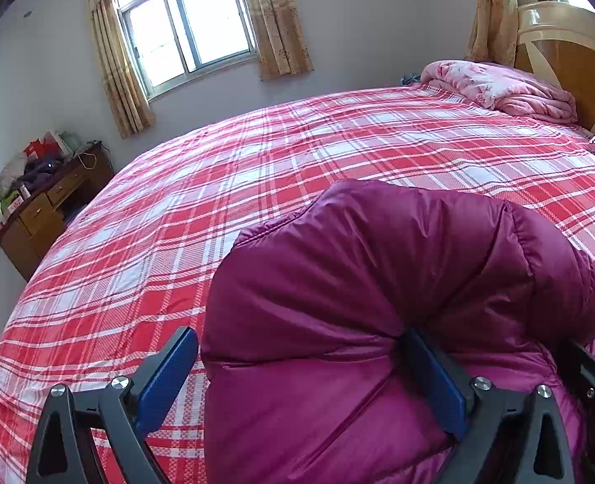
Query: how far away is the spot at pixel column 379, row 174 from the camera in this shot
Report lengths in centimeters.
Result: 31.0 cm
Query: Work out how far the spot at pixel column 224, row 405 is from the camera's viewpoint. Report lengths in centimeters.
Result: 7.6 cm
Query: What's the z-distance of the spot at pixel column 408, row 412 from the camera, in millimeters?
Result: 70 mm
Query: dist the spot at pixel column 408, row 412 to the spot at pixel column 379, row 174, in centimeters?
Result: 28.9 cm
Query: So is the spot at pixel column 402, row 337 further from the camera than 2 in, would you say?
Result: Yes
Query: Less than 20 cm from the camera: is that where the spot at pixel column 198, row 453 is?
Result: Yes
